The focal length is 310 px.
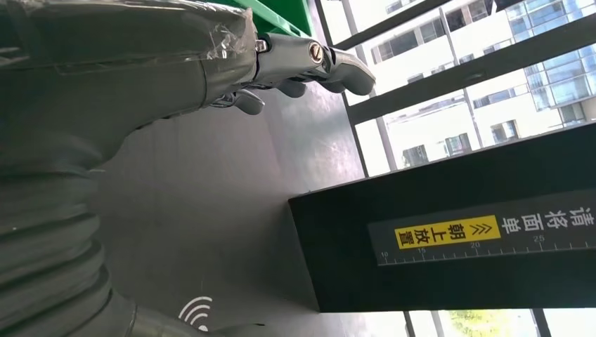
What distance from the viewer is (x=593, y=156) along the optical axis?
23.5cm

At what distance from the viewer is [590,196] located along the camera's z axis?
0.238 m
